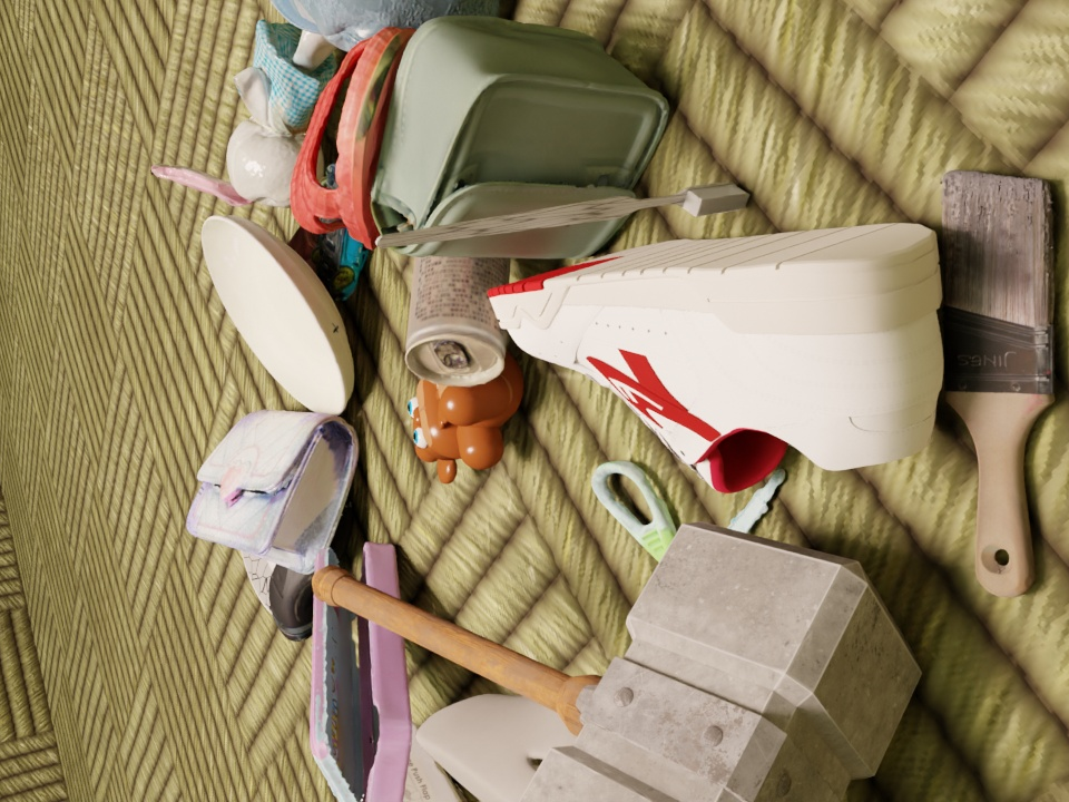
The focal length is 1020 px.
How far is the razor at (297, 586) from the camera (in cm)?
86.0
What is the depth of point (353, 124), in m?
0.555
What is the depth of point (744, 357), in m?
0.401
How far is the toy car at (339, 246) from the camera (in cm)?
76.0
